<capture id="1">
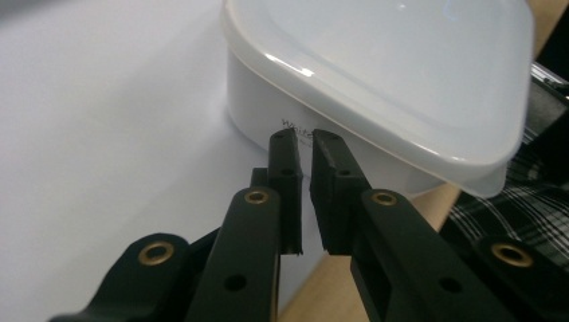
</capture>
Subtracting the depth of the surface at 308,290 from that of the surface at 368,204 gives -54 mm.
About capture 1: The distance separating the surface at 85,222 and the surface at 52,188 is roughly 21 mm.
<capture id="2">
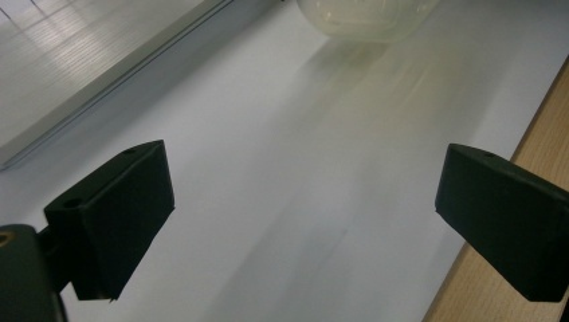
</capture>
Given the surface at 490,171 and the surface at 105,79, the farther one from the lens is the surface at 105,79.
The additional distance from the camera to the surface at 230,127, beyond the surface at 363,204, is 37 mm.
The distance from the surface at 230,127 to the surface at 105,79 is 103 mm.
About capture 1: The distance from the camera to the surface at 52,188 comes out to 120 mm.
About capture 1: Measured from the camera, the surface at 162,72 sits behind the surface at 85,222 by 38 mm.
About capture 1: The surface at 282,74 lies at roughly 90 mm from the camera.
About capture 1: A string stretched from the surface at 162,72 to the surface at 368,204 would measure 133 mm.
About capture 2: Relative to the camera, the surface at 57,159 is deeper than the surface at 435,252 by 57 mm.
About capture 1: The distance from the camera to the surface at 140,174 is 130 mm.
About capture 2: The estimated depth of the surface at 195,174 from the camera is 167 mm.
